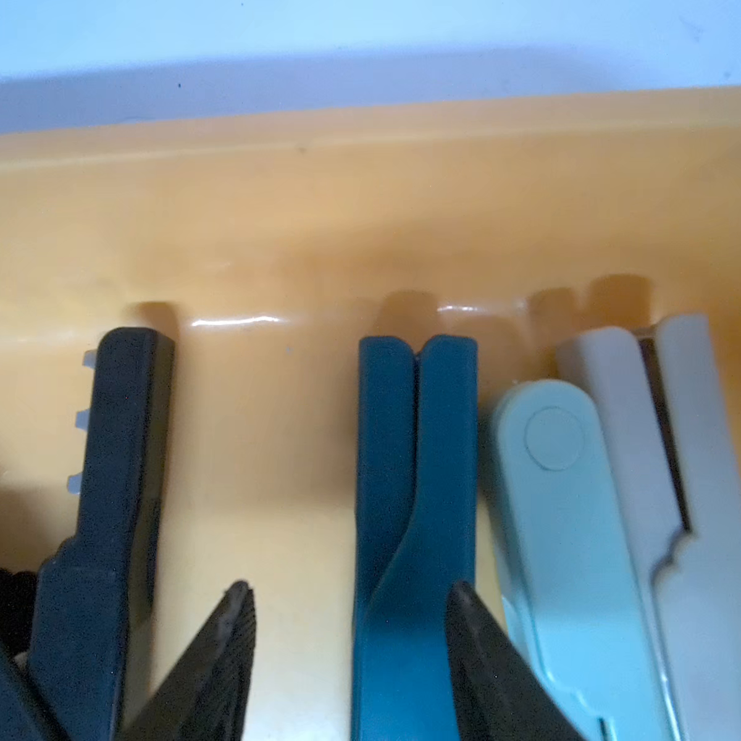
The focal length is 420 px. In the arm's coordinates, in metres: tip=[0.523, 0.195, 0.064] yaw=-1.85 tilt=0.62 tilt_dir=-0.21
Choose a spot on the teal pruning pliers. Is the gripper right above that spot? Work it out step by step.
Teal pruning pliers: at (415, 481)
Spot straight below the gripper: (355, 580)
Offset right in the image ≈ 0.016 m
Offset up in the image ≈ 0.023 m
Image right, in the arm's axes = (cos(yaw), sin(yaw)) = (cos(-1.85), sin(-1.85)) = (-0.276, -0.961)
Image up, in the arm's axes = (-sin(yaw), cos(yaw)) = (0.961, -0.276)
Move = offset right × image right + offset up × image up = 0.016 × (-0.276, -0.961) + 0.023 × (0.961, -0.276) = (0.018, -0.022) m
Target = tip + move = (0.523, 0.195) + (0.018, -0.022) = (0.541, 0.173) m
Distance to move = √(0.018² + (-0.022)²) = 0.028 m
Lined up (within 0.02 m)? 0.028 ≥ 0.02, so no
